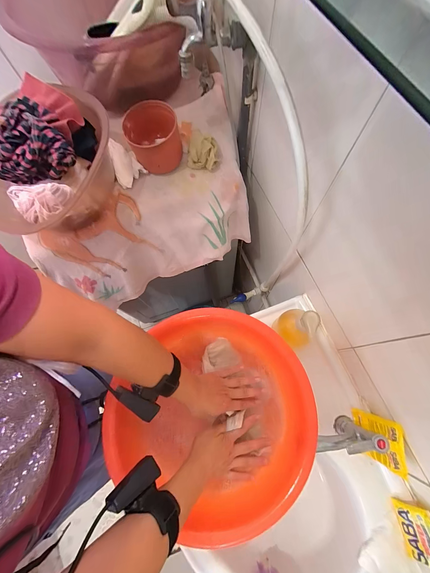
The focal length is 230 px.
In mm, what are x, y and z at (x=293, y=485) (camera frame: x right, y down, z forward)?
(129, 328, 351)

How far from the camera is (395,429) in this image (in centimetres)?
39.0

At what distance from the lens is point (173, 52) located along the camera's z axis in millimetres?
466

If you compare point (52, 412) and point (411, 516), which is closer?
point (52, 412)

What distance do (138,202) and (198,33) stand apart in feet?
0.919

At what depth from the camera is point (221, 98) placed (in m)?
0.534

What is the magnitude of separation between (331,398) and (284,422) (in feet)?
0.475

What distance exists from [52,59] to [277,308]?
0.696 meters

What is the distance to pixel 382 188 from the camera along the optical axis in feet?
1.031

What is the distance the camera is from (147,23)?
16.21 inches

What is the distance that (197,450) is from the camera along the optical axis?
1.216 feet

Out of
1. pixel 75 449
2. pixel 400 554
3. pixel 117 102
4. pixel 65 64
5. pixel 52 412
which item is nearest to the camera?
pixel 52 412

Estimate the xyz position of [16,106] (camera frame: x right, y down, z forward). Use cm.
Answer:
(-33.7, -30.4, 40.8)

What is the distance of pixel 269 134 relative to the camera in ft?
1.638

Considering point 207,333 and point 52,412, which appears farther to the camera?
point 207,333

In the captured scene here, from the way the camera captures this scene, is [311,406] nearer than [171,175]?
Yes

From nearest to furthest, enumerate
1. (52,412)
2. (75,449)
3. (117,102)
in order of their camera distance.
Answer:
1. (52,412)
2. (75,449)
3. (117,102)

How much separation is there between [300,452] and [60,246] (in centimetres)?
62.9

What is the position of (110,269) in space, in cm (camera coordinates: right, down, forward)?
(-26.0, -3.9, 57.4)

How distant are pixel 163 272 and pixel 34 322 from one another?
15.88 inches

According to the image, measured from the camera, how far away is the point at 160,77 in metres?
0.510

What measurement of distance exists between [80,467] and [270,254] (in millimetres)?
701

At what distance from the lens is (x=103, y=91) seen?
514 mm
